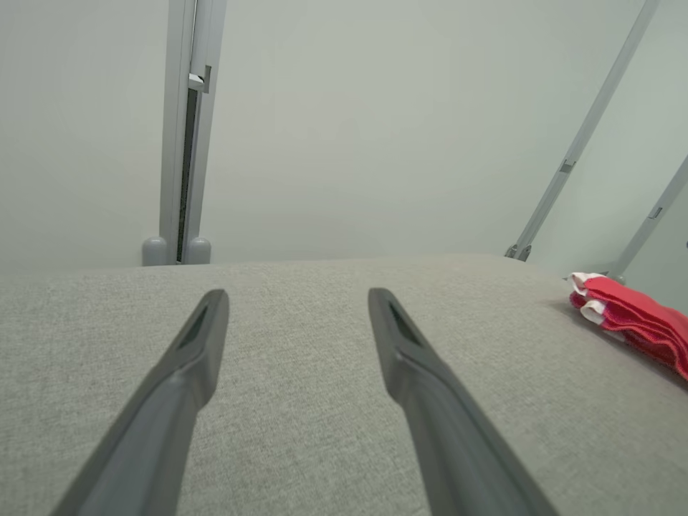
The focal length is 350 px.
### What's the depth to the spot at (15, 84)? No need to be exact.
36cm

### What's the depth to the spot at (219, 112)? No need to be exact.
50cm

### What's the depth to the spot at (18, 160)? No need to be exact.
39cm

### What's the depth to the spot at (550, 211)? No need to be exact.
108cm

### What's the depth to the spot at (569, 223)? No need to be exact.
118cm

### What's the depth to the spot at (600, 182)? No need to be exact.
114cm

